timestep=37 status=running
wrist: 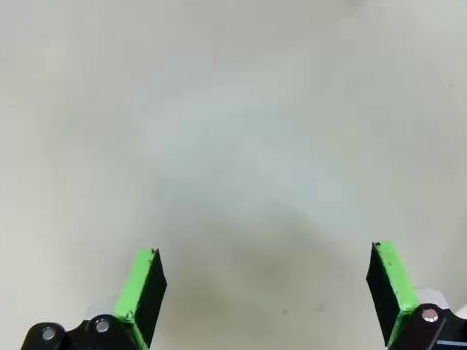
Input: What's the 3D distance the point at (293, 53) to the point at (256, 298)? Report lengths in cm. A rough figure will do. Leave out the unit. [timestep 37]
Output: 18
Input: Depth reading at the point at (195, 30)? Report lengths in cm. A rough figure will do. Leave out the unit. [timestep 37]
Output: 25
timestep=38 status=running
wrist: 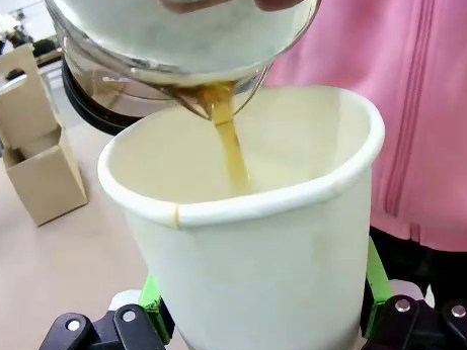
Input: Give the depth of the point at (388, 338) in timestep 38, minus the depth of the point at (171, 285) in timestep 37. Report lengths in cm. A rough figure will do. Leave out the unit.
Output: -16
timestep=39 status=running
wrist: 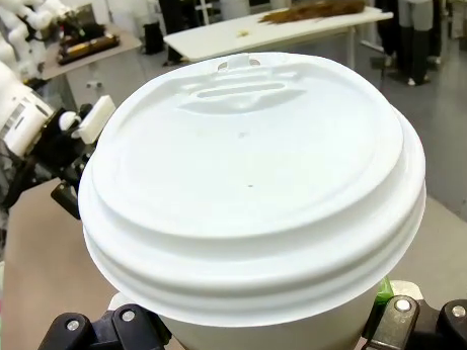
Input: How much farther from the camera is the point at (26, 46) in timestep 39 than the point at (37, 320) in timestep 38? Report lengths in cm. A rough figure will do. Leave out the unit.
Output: 213
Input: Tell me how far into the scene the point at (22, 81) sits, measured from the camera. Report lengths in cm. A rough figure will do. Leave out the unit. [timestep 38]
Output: 45
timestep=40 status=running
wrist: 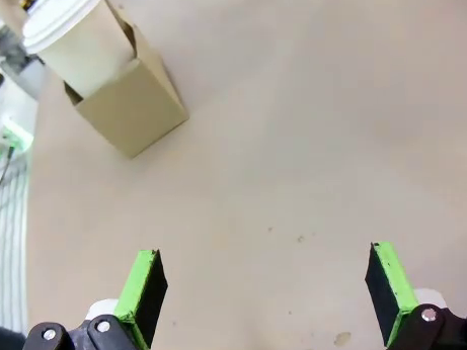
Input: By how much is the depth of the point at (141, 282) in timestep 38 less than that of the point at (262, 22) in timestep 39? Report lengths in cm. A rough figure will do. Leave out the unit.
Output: 156
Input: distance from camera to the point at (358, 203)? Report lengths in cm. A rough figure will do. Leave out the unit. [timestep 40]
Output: 26
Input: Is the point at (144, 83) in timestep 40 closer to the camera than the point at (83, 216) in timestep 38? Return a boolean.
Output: True
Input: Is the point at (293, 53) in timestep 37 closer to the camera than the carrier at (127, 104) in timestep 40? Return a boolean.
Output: True
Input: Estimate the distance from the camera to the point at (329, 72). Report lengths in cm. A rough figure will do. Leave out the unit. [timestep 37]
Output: 26
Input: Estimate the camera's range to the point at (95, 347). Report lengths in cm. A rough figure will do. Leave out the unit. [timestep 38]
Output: 9
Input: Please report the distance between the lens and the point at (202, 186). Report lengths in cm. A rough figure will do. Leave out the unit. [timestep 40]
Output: 33
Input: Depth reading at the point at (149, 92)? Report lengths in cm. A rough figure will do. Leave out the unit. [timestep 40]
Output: 35
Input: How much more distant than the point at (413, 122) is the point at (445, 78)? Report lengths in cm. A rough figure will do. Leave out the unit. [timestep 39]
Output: 52
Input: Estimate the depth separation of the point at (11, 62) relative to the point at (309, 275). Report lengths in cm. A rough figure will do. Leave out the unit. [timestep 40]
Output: 179
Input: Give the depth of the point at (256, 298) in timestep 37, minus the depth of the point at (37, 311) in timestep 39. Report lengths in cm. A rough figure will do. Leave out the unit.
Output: -31
